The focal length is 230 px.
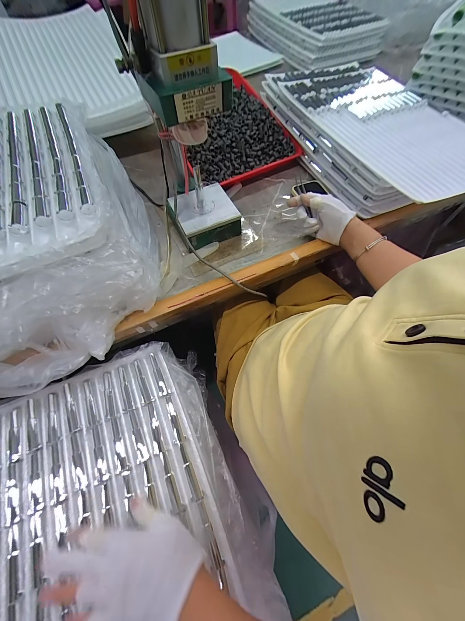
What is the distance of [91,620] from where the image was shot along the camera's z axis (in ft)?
0.793

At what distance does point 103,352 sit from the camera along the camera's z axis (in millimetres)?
350

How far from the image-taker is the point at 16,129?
0.433 m

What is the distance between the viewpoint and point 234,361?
1.464 ft

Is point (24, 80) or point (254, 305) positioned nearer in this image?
point (254, 305)

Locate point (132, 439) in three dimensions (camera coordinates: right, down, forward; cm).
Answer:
(-16.2, 20.8, 37.7)

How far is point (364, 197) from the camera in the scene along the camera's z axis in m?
0.497

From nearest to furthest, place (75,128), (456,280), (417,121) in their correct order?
(456,280)
(75,128)
(417,121)

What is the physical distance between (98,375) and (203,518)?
0.918 feet

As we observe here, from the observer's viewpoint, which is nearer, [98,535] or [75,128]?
[98,535]

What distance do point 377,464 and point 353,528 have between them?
4.0cm

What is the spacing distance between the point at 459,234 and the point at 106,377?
192.0 cm

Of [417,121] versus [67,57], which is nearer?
[417,121]

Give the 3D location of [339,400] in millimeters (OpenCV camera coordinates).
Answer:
(79, 67, 173)

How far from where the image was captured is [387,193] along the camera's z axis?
474 millimetres

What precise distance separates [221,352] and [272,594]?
0.352m

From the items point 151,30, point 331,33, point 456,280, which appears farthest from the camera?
point 331,33

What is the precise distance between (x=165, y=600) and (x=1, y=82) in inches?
38.82

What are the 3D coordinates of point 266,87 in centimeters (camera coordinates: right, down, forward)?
(9.5, -62.2, 65.2)

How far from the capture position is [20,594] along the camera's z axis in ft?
0.955

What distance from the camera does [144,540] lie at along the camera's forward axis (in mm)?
273

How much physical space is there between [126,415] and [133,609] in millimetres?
214

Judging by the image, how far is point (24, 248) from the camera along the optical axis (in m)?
0.292
